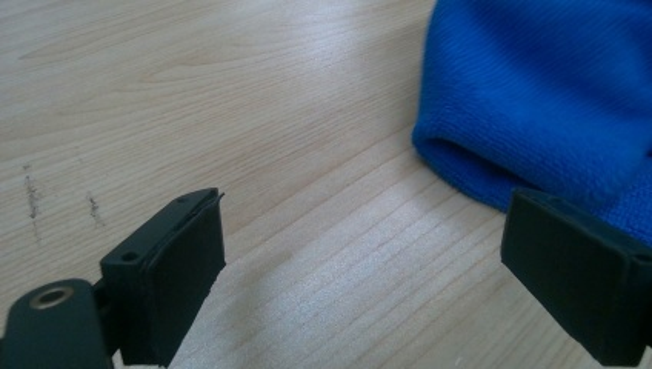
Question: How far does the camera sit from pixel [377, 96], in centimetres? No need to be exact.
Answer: 17 centimetres.

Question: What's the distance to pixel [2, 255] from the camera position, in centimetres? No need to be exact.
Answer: 12 centimetres.

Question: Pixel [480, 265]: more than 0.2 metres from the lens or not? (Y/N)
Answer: N.

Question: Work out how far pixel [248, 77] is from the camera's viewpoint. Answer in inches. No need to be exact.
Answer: 7 inches.

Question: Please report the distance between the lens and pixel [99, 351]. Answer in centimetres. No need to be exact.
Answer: 5 centimetres.

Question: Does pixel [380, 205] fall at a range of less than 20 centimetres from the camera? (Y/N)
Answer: Y.

